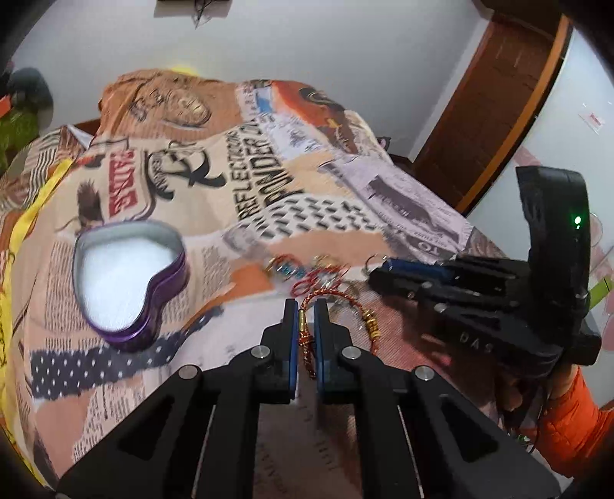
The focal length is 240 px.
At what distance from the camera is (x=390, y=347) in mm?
132

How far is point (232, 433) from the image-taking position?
4.3 centimetres

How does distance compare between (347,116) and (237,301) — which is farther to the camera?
(347,116)

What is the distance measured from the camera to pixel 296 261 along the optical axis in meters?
0.172

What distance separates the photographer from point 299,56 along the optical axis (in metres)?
1.079

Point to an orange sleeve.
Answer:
(568, 422)

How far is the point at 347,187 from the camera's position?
0.264 m

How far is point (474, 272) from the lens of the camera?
14.8 cm

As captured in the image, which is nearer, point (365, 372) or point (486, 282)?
point (365, 372)

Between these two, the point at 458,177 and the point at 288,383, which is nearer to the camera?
the point at 288,383

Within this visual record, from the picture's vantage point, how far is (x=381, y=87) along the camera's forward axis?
141.0 centimetres

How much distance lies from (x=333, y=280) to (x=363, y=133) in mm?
605

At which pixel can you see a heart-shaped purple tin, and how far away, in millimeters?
[169, 284], 151 millimeters

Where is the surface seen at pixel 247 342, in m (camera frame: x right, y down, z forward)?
(-0.035, 0.054, 0.124)

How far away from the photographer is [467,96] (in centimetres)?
135.1

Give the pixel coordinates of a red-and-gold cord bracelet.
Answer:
(371, 326)

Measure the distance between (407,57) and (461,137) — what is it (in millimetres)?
807

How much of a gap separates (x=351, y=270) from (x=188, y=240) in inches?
5.99

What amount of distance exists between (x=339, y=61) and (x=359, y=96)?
0.336 m

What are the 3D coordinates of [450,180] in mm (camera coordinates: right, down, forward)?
(1227, -577, 1703)
